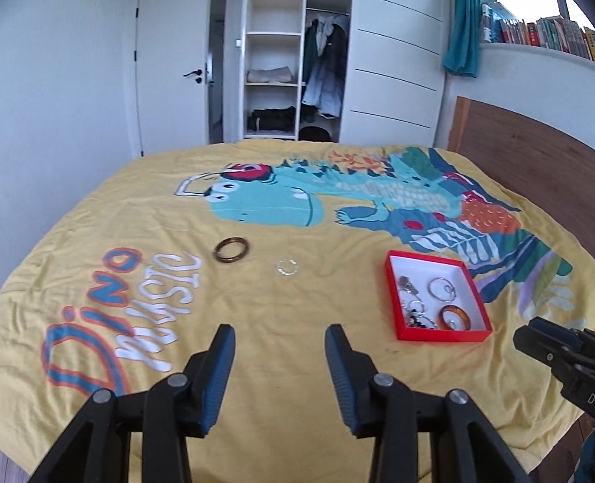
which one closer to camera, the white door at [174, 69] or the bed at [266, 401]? The closer one is the bed.
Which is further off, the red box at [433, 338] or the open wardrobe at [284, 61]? It would be the open wardrobe.
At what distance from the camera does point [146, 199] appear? Around 28.6 inches.
